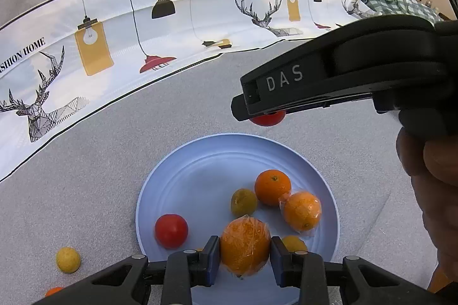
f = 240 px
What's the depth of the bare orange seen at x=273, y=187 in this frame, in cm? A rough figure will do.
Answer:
23 cm
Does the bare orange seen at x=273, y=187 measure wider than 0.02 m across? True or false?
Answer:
True
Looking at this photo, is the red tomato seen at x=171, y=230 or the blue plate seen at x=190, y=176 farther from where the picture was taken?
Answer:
The blue plate
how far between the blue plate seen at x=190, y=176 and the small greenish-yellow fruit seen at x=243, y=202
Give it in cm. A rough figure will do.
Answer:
7 cm
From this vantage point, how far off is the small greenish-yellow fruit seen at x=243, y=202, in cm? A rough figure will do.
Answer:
22 cm
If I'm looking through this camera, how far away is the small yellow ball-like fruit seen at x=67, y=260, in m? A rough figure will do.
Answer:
0.17 m
